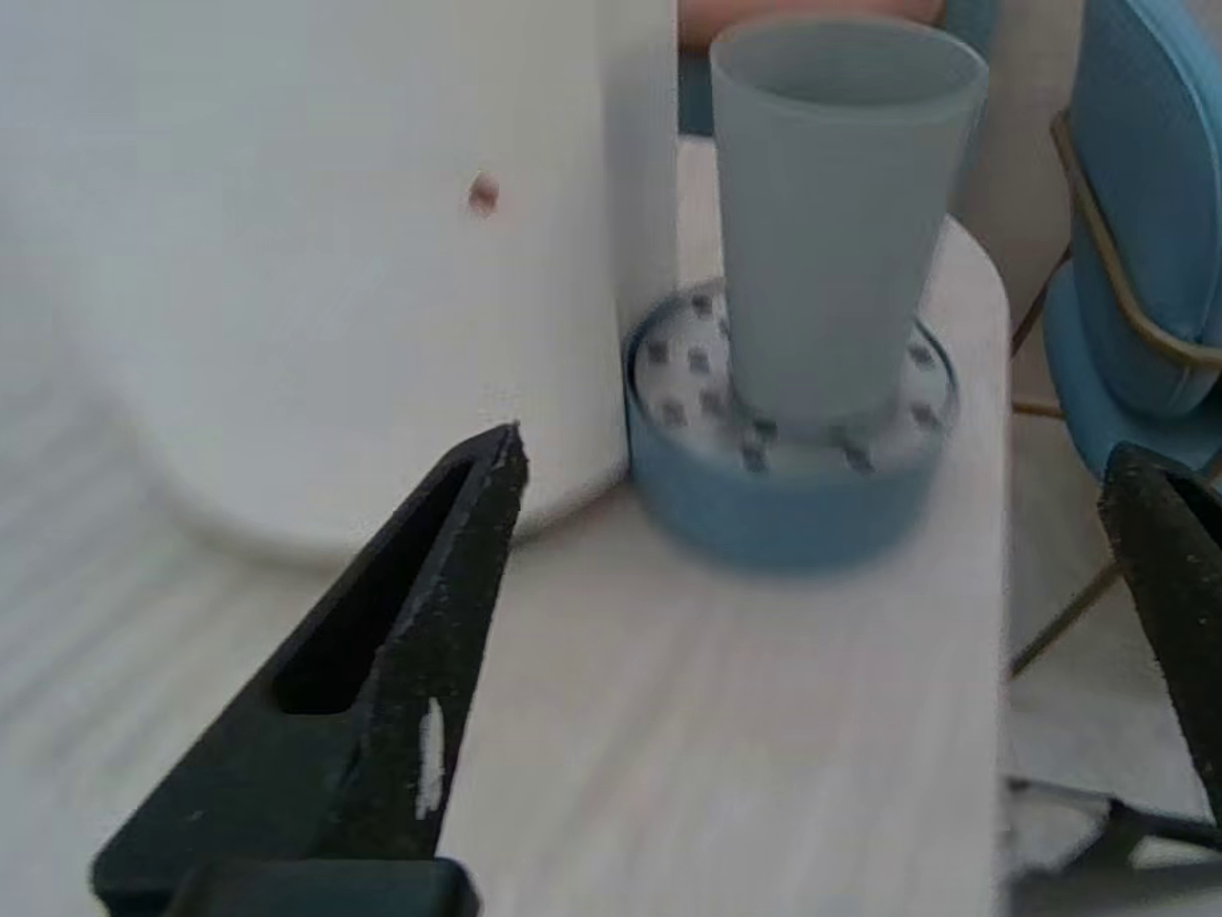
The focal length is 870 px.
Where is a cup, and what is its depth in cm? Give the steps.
Position in the image: (814, 274)
Edge pixels: (723, 228), (945, 213)
Apparent size = √((945 - 723)² + (228 - 213)²) = 223 px
Real size ≈ 6.6 cm
Depth = focal length · real size / apparent size = 870 · 6.6 / 223 = 25.7 cm
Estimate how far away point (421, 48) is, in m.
0.202
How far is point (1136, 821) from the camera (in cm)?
81.5
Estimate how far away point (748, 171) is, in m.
0.243
